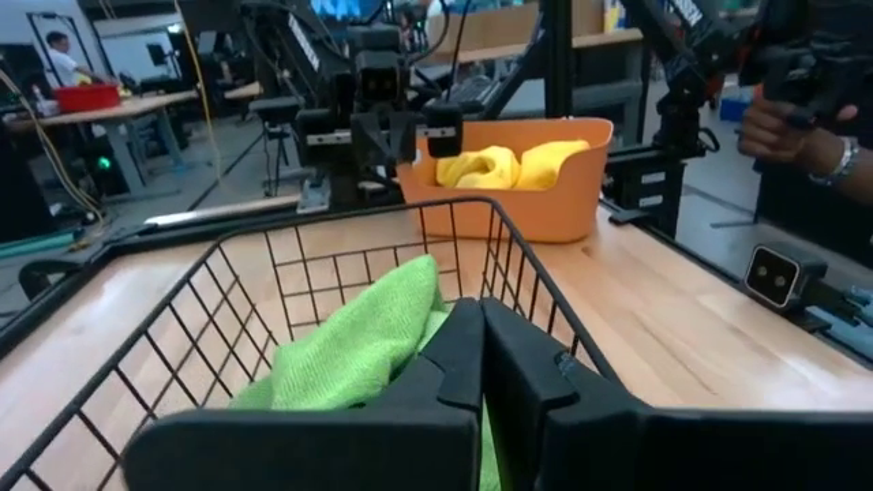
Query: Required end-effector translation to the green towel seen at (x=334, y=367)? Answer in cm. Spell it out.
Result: Left seven centimetres, down eight centimetres, forward ten centimetres.
